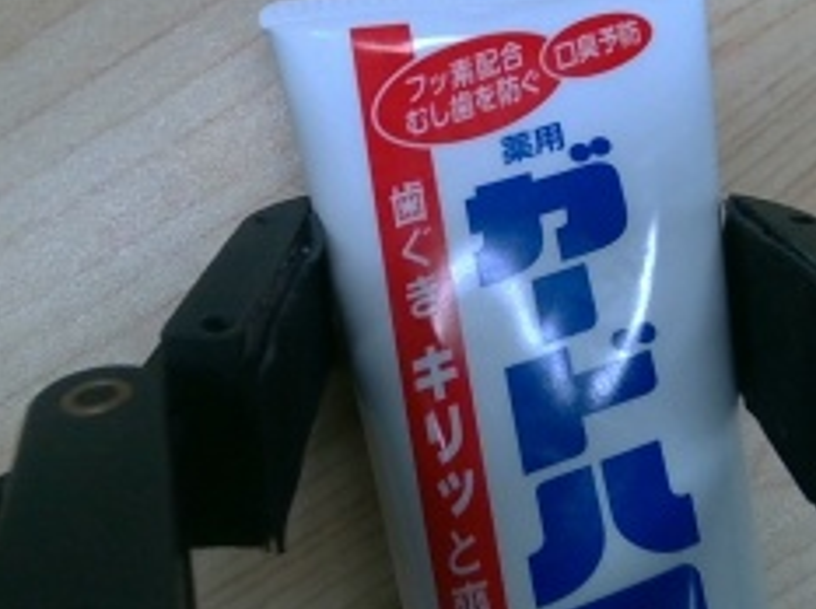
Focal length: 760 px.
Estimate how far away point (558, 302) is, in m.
0.079
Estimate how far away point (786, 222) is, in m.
0.084
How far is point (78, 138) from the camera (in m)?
0.106
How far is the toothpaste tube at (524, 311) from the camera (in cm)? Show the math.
Physical size ≈ 4.1 cm
Edge pixels: (349, 328), (722, 293)
Apparent size = √((722 - 349)² + (328 - 293)²) = 375 px
Depth = focal length × physical size / apparent size = 760 × 4.1 / 375 = 8.3 cm
